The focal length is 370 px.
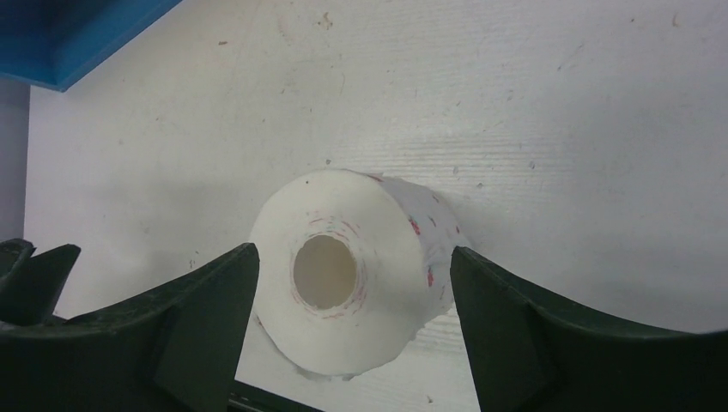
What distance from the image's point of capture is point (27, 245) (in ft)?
0.84

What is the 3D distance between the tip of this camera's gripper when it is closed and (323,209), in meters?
0.06

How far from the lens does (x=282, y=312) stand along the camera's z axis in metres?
0.21

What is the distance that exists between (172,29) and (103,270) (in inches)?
12.28

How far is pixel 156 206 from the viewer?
431 millimetres

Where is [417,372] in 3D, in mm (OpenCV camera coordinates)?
(45, 132, 294)

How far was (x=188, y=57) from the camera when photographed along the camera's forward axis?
0.41 metres

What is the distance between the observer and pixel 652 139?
0.756 feet

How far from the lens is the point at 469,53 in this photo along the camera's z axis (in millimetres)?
280

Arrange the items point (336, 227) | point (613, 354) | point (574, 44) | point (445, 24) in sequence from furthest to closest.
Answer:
point (445, 24), point (574, 44), point (336, 227), point (613, 354)

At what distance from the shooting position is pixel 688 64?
22.4cm

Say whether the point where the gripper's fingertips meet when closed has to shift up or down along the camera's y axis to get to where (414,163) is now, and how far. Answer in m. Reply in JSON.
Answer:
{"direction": "up", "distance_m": 0.052}

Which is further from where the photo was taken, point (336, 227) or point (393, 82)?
point (393, 82)

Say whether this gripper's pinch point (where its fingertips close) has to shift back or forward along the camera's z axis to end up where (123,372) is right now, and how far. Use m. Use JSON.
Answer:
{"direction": "back", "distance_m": 0.085}

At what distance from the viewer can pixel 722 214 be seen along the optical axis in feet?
0.71

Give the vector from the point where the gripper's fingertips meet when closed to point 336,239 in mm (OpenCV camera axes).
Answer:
(-10, -1, 48)

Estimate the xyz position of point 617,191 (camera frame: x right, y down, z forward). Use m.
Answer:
(0.166, -0.009, 0.238)

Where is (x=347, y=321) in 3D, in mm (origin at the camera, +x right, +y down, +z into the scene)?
(-7, 60, 192)

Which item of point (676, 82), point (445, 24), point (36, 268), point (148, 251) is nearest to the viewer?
point (676, 82)

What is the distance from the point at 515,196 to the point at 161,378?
24.5 centimetres

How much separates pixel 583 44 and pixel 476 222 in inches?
5.50

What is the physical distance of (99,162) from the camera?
18.91 inches

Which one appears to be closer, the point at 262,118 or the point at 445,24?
the point at 445,24

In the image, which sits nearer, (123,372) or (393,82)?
(123,372)

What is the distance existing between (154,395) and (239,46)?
0.37 meters

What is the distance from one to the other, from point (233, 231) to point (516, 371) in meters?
0.34

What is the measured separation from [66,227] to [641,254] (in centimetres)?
65.1
